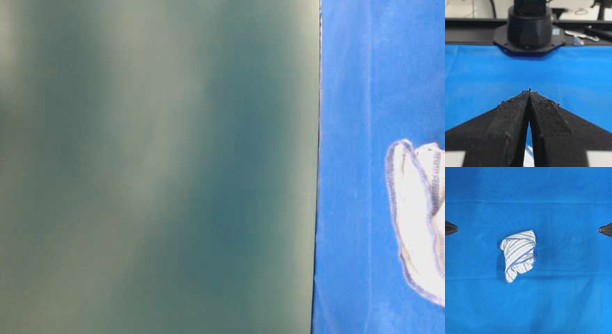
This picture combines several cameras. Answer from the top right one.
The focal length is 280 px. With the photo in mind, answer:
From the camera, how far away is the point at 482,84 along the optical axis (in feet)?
2.113

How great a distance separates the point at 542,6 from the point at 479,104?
0.329 m

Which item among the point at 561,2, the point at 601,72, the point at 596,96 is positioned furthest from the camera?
the point at 561,2

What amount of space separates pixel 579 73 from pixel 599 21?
1.104ft

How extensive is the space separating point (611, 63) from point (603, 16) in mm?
1675

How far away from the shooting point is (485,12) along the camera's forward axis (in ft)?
4.929

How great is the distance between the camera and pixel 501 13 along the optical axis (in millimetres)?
1474

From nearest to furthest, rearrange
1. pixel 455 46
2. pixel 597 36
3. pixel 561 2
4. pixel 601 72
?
pixel 601 72, pixel 455 46, pixel 597 36, pixel 561 2

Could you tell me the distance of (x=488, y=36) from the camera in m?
0.872

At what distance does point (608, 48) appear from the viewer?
2.606ft

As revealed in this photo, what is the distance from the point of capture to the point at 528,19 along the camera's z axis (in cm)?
73.5

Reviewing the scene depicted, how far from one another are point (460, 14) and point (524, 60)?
2.417 metres

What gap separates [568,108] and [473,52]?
1.074 ft

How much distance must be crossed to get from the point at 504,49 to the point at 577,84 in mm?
236

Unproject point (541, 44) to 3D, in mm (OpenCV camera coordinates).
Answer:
(36, -106, 773)

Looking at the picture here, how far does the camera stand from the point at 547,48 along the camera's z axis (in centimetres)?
76.6

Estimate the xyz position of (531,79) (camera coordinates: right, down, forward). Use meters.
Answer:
(0.007, -0.008, 0.664)

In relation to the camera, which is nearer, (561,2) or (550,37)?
(550,37)

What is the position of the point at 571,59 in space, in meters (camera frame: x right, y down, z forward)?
(0.112, -0.063, 0.746)

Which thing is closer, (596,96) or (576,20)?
(596,96)

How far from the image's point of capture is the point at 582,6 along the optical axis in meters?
1.458

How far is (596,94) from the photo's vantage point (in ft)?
2.027
